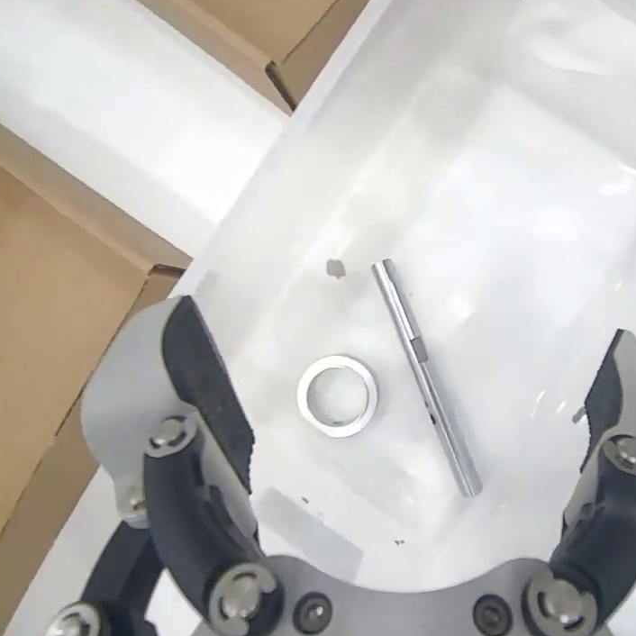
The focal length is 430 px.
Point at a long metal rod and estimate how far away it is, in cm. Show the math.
Position in the image: (455, 449)
Edges: (379, 261), (473, 495)
Span in pixels = √((473 - 379)² + (495 - 261)²) = 252 px
Real span ≈ 15.9 cm
Depth = focal length · real span / span in pixels = 430 · 15.9 / 252 = 27.1 cm
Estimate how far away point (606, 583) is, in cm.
6.4
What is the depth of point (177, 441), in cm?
8.4
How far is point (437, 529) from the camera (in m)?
0.27
